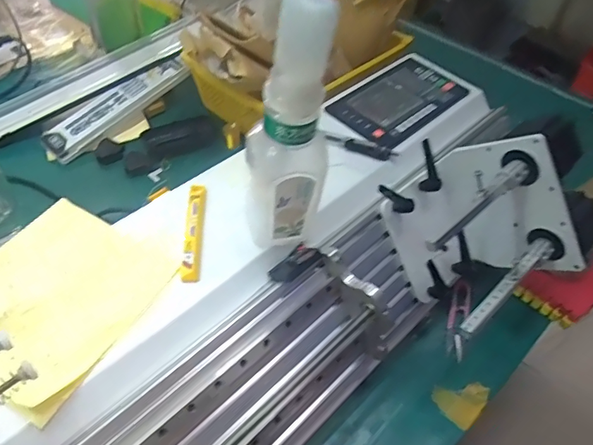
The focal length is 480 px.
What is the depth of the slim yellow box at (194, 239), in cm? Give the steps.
Edges: (197, 184), (188, 282)
Actual span ~ 8.7 cm
Span in the image = sqrt((197 - 188)**2 + (282 - 184)**2) = 98 px
Distance = focal length * actual span / span in the image = 480 * 8.7 / 98 = 42.6 cm
